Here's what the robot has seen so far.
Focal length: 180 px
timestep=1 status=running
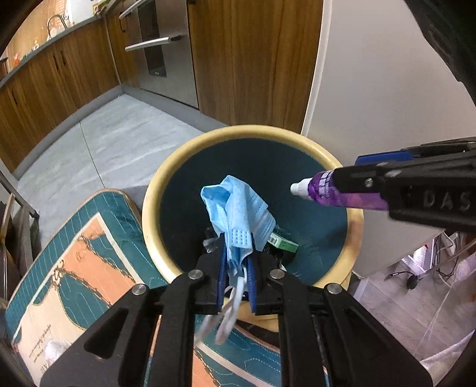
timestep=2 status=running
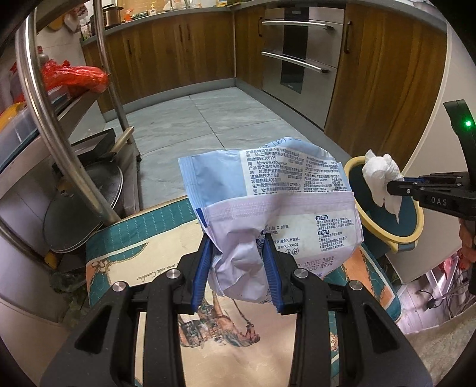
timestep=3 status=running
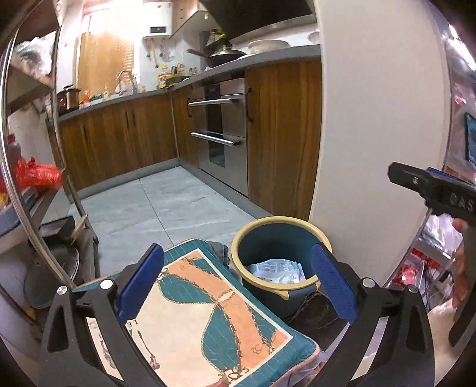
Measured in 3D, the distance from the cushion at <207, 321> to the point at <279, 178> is 589 millimeters.
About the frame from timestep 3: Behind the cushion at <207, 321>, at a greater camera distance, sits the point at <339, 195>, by 111 millimeters.
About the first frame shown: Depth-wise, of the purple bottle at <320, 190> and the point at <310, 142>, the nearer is the purple bottle at <320, 190>.
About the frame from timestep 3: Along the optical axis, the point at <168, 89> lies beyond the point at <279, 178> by 621 millimeters.
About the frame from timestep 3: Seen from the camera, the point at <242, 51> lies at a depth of 1270 millimeters.
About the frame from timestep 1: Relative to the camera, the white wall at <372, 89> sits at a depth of 145 millimeters.
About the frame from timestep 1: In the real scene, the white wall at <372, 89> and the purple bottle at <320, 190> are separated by 153 millimeters, point to point.
